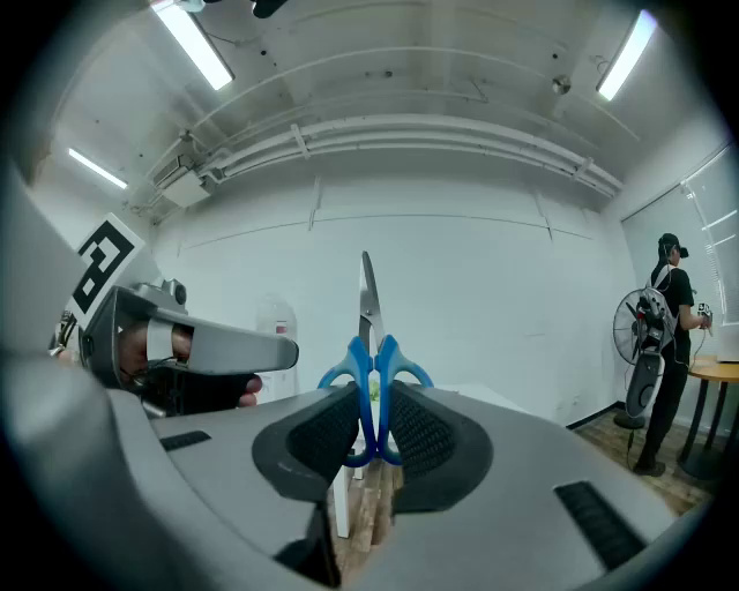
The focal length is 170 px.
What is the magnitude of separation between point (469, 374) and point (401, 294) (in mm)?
826

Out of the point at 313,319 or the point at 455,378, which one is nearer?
the point at 455,378

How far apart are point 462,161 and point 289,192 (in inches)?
79.71

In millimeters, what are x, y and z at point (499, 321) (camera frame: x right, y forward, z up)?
(1036, 1221, -216)

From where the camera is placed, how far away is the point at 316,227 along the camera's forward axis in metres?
1.574

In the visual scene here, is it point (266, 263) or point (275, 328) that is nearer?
point (275, 328)

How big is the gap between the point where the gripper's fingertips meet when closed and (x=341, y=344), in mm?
1302

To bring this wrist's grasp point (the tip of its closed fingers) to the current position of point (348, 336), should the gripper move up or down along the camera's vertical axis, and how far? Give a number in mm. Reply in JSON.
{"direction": "down", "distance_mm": 276}

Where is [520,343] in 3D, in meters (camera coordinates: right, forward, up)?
(1.230, 1.158, -0.402)

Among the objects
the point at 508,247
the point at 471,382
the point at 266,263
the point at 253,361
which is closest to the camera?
the point at 253,361

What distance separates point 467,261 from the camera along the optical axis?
1.351 metres

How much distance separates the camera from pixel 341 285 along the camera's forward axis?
4.706 feet

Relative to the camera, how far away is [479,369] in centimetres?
116.9

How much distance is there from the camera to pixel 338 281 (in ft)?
4.738

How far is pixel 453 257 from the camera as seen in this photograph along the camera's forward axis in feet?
4.500

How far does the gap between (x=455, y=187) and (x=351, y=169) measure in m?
1.137

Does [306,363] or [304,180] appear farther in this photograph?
[304,180]

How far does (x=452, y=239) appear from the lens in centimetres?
140.3

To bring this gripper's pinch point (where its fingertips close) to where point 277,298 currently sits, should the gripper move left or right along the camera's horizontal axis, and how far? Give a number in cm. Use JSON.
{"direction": "left", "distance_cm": 74.0}

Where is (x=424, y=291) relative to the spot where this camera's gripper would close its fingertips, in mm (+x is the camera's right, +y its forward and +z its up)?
(427, 1241, 80)

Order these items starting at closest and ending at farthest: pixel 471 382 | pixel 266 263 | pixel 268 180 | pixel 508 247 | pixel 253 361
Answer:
pixel 253 361
pixel 471 382
pixel 508 247
pixel 266 263
pixel 268 180

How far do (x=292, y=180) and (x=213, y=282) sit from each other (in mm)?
1536

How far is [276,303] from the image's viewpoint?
4.128ft

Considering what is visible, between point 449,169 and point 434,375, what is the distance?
80.92 inches

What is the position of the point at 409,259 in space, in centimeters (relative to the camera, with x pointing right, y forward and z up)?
(31.5, 141.2, 29.7)

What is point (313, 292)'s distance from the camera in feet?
4.767

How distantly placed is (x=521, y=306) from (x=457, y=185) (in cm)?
132.2
